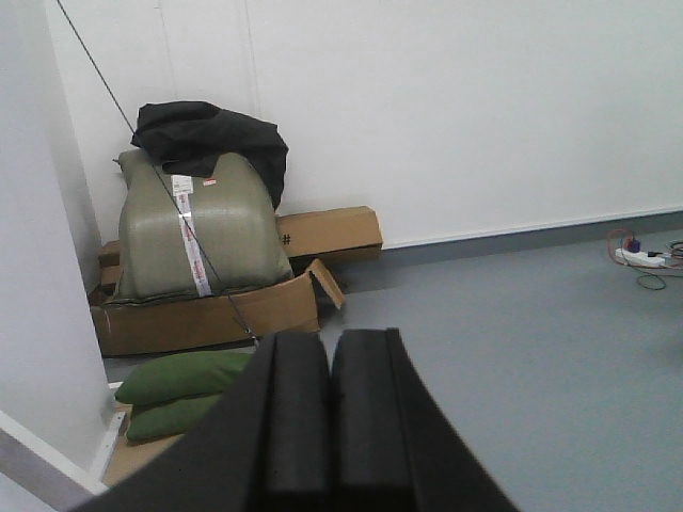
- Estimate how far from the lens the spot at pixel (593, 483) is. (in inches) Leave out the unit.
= 49.8
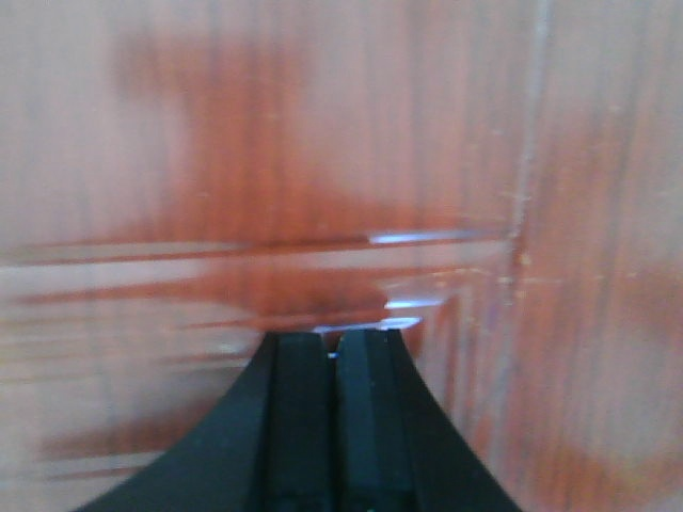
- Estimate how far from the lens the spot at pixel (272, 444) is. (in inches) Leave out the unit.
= 3.1
